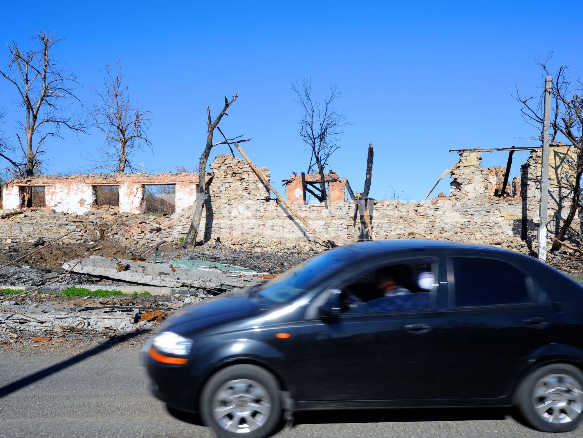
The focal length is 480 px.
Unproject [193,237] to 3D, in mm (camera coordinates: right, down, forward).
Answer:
(-4163, 804, 20533)

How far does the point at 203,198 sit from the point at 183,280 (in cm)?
1014

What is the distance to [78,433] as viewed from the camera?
12.9 ft

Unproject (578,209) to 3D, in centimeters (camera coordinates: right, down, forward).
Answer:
(1159, -36, 1910)

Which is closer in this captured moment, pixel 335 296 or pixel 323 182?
pixel 335 296

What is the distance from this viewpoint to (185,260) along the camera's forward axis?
52.2ft

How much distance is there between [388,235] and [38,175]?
20214 millimetres

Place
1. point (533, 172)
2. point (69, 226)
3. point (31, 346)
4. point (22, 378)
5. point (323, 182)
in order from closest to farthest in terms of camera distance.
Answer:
1. point (22, 378)
2. point (31, 346)
3. point (533, 172)
4. point (69, 226)
5. point (323, 182)

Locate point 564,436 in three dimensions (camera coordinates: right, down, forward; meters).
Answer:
(2.24, 1.79, 3.89)

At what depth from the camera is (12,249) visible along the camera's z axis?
1879 centimetres

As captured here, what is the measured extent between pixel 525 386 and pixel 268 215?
55.7ft

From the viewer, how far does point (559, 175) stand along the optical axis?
18651 millimetres

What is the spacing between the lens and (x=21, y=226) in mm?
22607

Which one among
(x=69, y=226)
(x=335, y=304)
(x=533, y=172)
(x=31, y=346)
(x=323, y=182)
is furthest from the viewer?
(x=323, y=182)

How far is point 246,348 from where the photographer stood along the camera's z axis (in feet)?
12.2

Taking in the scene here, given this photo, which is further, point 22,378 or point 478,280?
point 22,378

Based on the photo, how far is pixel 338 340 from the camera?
379cm

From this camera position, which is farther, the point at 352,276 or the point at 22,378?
the point at 22,378

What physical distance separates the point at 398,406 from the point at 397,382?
0.73 feet

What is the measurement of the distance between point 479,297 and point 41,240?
20.8 meters

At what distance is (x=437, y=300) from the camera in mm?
3964

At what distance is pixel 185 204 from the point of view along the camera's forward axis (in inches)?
947

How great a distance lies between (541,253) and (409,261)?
13982mm
